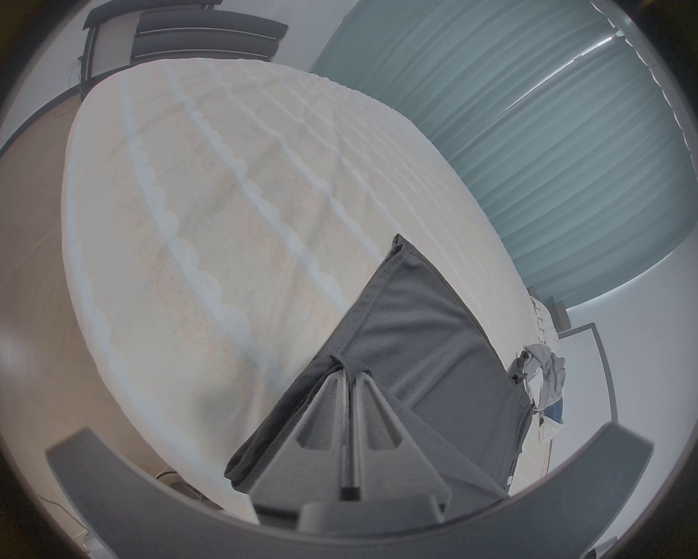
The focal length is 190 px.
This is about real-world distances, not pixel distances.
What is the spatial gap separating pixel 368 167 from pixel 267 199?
0.671 ft

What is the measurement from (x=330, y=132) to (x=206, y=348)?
34.5 centimetres

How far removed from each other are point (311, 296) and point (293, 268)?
26mm

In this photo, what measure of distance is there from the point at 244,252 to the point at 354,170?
209 millimetres

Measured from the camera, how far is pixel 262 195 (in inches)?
6.03

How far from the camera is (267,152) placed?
17.5cm

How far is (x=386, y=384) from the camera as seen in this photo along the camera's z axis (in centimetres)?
14.7

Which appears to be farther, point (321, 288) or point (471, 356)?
point (471, 356)

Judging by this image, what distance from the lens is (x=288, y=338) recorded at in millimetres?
123

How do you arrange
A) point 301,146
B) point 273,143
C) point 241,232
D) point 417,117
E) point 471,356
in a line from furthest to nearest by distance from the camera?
point 417,117, point 471,356, point 301,146, point 273,143, point 241,232

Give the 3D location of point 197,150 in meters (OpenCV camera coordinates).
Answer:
(-0.142, -0.122, 0.126)

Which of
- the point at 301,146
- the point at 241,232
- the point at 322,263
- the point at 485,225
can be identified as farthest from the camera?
the point at 485,225

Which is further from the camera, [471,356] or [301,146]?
[471,356]

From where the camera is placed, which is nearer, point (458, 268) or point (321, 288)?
point (321, 288)

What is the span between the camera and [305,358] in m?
0.124

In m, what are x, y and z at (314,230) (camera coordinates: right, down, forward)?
(-0.031, -0.046, 0.172)

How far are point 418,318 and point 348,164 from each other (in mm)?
234

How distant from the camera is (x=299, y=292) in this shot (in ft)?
0.463

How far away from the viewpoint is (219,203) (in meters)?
0.126

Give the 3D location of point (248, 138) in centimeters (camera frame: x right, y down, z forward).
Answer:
(-11.2, -15.9, 16.6)

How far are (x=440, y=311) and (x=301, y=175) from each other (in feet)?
0.779

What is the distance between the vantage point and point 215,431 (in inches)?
2.99

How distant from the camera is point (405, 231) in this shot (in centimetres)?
26.7
